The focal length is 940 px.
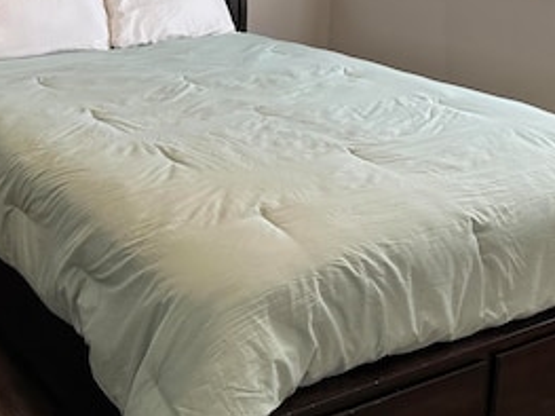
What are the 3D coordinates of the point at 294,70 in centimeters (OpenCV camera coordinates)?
(6, -50, 338)

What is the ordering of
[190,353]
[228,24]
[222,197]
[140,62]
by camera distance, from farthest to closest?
[228,24] → [140,62] → [222,197] → [190,353]

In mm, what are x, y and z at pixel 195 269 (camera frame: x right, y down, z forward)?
(-169, 123, 1916)

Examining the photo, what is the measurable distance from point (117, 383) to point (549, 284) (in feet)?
3.50

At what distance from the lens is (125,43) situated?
367 cm

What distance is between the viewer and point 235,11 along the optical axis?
14.1 feet

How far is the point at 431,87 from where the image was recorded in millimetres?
3206

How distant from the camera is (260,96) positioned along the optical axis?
10.0 ft

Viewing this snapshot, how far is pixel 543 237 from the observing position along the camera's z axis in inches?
91.8

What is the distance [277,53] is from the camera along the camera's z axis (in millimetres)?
3638

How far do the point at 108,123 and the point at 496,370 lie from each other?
1228 mm

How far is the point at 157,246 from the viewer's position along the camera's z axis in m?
2.00

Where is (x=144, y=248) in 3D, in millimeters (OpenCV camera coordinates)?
(-286, 86, 2008)

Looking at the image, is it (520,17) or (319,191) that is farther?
(520,17)

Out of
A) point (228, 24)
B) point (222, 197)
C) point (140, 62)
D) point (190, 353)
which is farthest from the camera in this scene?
point (228, 24)

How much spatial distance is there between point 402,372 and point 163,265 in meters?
0.59

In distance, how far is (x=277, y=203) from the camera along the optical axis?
85.9 inches

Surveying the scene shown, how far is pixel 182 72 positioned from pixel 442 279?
1475mm

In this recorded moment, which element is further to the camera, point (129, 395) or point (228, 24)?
point (228, 24)

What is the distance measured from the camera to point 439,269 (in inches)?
84.2

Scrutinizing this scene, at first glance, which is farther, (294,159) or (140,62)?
(140,62)

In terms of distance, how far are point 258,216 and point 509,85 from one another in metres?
2.26

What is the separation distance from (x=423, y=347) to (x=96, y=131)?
1.06m
